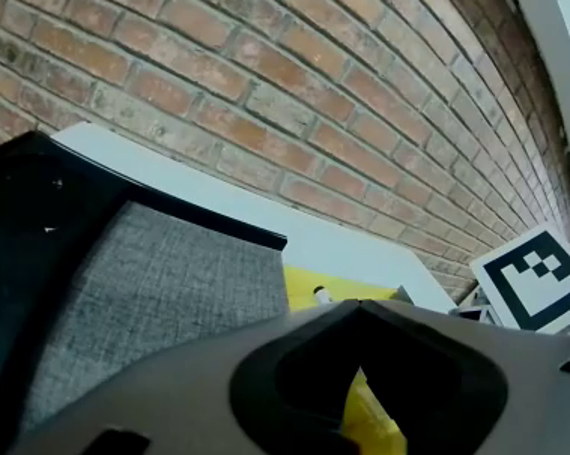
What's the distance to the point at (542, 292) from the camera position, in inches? 2.9
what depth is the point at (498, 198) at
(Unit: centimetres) 54.2
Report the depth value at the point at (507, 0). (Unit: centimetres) 18.6
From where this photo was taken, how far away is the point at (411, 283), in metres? 0.436
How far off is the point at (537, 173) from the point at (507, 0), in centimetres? 66.3
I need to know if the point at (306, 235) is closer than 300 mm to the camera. no
